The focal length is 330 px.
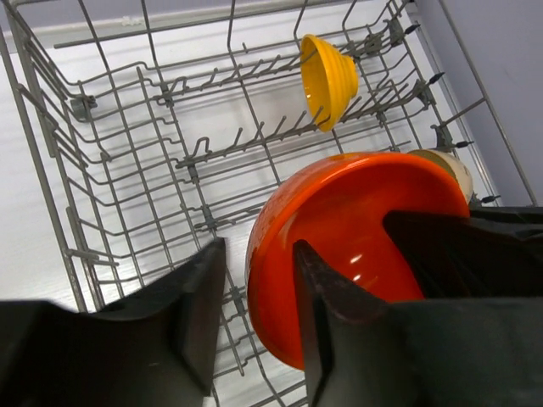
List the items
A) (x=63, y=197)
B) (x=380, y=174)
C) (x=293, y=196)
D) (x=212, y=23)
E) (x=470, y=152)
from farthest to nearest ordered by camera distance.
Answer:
(x=470, y=152)
(x=212, y=23)
(x=63, y=197)
(x=380, y=174)
(x=293, y=196)

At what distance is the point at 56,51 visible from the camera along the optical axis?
0.468 m

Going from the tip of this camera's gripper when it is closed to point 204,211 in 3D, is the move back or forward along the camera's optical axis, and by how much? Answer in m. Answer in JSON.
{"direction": "forward", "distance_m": 0.288}

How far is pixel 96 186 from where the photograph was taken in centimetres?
44.5

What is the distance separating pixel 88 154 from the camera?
17.71 inches

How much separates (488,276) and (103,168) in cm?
45.9

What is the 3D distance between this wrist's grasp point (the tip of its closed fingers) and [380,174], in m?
0.064

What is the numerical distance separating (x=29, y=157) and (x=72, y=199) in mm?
219

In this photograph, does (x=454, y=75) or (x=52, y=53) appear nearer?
(x=52, y=53)

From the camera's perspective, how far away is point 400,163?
131 millimetres

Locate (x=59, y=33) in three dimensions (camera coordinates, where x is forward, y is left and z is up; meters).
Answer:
(0.475, 0.310, 0.253)

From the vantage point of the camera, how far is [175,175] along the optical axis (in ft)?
1.479

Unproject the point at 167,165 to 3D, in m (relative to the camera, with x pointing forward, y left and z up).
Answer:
(0.456, 0.146, 0.058)

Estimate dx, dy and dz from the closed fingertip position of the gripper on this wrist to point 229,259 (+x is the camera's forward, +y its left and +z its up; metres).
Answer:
(0.309, 0.055, -0.055)

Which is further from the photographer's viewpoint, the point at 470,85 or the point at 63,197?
the point at 470,85

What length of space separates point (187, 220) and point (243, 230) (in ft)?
0.252

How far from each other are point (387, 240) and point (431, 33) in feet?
2.076

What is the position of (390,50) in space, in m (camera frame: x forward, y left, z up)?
(0.550, -0.195, 0.264)

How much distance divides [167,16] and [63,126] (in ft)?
0.760

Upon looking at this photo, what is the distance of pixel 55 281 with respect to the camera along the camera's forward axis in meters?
0.412

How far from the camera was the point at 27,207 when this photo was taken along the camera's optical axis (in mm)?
422

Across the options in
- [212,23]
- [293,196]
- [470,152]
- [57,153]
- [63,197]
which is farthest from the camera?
[470,152]

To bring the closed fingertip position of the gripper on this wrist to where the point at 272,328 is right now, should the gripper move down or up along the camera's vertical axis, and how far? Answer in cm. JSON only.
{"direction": "down", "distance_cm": 3.8}

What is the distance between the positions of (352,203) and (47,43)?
521 millimetres

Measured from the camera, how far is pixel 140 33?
1.332 ft

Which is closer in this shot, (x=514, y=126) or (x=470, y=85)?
(x=514, y=126)

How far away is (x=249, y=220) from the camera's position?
0.473 m
